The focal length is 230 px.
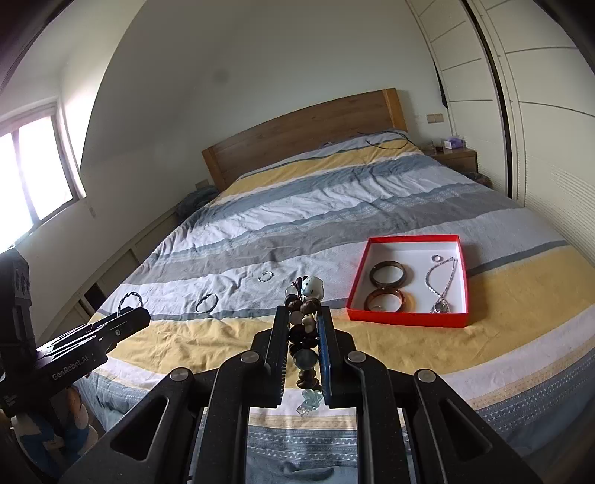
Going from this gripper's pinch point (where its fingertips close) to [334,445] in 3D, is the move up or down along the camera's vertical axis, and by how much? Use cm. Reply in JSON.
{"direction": "down", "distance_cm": 20.1}

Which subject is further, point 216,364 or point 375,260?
point 375,260

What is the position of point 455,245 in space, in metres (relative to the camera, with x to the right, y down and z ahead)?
(0.326, -0.017, 0.413)

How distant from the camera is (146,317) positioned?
6.38 inches

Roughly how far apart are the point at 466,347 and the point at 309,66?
84.77 inches

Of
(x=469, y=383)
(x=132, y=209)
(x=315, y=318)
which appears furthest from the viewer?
(x=132, y=209)

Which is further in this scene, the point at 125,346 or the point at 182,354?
the point at 125,346

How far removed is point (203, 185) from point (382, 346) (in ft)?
7.781

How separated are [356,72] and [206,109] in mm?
1435

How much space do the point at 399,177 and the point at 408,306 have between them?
0.781 m

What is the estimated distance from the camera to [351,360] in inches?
2.98

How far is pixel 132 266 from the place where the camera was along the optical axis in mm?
1511

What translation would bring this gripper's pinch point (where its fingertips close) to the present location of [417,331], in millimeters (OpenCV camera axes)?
(175, 82, 178)

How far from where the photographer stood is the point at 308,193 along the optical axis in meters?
1.103

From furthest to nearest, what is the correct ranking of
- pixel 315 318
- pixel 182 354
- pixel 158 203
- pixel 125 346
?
pixel 158 203, pixel 125 346, pixel 182 354, pixel 315 318

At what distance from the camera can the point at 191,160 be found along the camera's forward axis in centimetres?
204.5

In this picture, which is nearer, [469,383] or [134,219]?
[469,383]

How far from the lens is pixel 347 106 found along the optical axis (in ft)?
5.254

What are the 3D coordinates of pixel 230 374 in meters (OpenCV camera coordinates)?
(-0.024, 0.040, 0.067)

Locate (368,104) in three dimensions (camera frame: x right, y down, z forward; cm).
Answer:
(54.5, -124.6, 156.3)

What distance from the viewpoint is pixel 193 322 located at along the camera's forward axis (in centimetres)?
51.2

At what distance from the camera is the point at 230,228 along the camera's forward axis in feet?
3.423

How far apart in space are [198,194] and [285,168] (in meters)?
1.006

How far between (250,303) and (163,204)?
1988 millimetres

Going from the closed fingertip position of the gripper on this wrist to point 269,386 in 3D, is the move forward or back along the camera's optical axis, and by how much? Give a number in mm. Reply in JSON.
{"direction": "back", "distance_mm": 61}

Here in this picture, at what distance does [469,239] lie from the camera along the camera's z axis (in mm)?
420

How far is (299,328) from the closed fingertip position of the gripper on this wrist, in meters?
0.019
